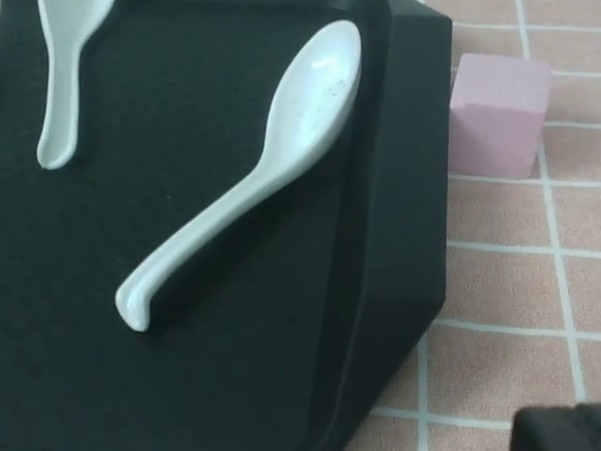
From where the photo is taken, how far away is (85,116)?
395 mm

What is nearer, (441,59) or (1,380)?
(1,380)

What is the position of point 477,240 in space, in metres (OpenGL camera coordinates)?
(0.066, -0.006, -0.342)

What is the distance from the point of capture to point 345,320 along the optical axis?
11.08 inches

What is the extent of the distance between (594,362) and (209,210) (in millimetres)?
141

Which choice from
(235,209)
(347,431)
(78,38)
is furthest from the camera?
(78,38)

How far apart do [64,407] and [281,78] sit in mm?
170

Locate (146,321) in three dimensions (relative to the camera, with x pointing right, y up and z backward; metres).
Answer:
(-0.053, -0.033, -0.303)

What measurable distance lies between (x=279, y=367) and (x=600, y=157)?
6.61 inches

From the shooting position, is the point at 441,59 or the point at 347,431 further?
the point at 441,59

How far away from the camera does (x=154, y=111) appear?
1.298ft

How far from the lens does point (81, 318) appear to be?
0.311m

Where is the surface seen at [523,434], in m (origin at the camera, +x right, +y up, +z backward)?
(0.025, -0.024, -0.102)

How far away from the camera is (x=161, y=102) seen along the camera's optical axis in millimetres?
401

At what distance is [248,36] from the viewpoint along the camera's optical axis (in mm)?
438

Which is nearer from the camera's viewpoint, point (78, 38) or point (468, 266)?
point (468, 266)

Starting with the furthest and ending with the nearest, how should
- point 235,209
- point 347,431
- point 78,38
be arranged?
point 78,38 > point 235,209 > point 347,431

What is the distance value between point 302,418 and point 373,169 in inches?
3.68

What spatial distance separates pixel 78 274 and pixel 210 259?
0.164 feet

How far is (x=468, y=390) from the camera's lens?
292 mm

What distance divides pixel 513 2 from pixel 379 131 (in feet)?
0.555

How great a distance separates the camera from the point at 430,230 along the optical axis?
0.295 meters

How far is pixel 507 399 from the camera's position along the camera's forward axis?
0.290 metres
